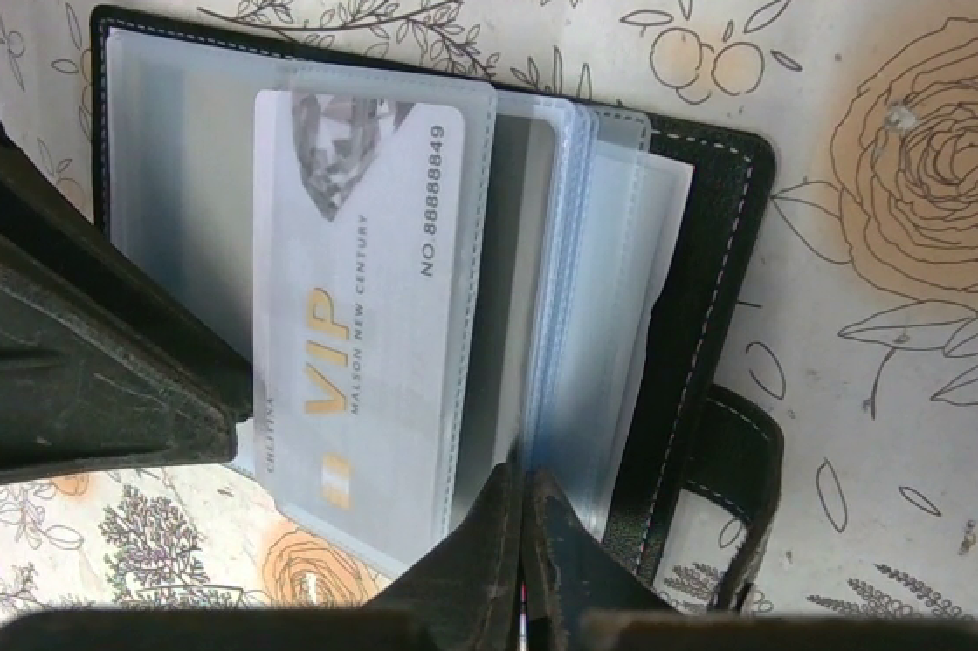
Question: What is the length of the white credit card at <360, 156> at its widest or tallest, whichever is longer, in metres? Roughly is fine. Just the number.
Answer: 0.09

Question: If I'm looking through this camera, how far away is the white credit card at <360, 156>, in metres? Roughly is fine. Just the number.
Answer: 0.13

